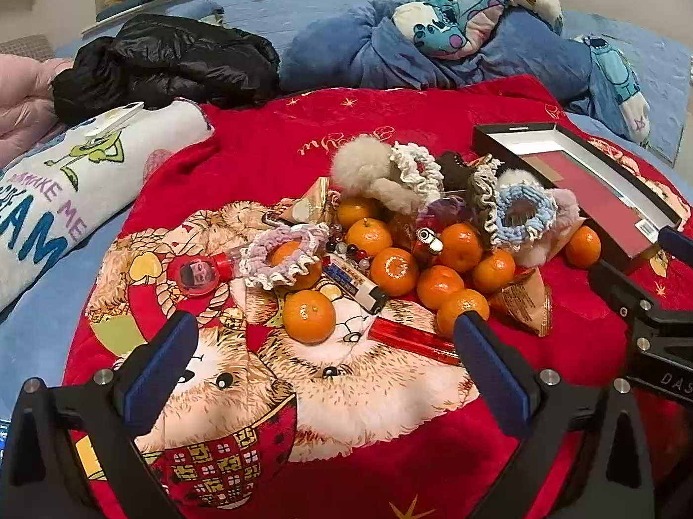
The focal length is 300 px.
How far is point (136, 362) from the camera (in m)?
0.069
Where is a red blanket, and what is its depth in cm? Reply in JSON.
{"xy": [274, 141], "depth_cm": 49.5}
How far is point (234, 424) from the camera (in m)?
0.143
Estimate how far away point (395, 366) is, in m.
0.179
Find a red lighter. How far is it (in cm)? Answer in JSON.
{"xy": [411, 340], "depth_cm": 18.8}
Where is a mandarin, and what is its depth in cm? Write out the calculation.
Location: (308, 315)
Opposite edges: (309, 289), (309, 345)
Span in the image = 345 − 289 = 56 px
Actual span ≈ 3.9 cm
Depth = focal length × actual span ÷ span in the image = 300 × 3.9 ÷ 56 = 20.9 cm
